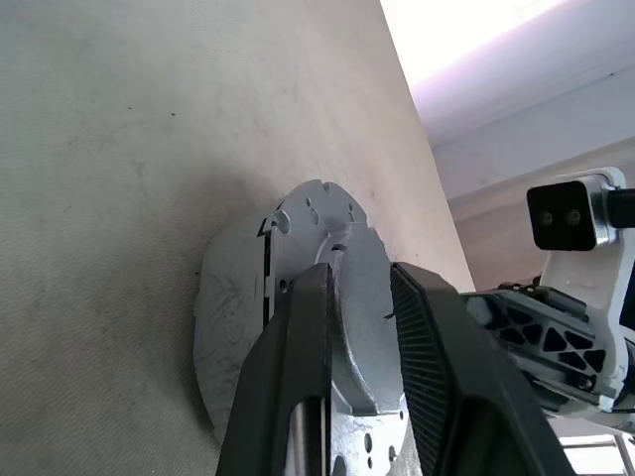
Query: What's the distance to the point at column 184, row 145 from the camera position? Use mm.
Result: 122 mm
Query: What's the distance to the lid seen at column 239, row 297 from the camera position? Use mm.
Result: 97 mm
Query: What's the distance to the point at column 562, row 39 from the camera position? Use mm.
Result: 819 mm
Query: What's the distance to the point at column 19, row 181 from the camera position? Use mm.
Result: 77 mm
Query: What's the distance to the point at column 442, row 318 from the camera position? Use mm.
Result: 70 mm
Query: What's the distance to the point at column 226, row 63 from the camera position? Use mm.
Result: 158 mm
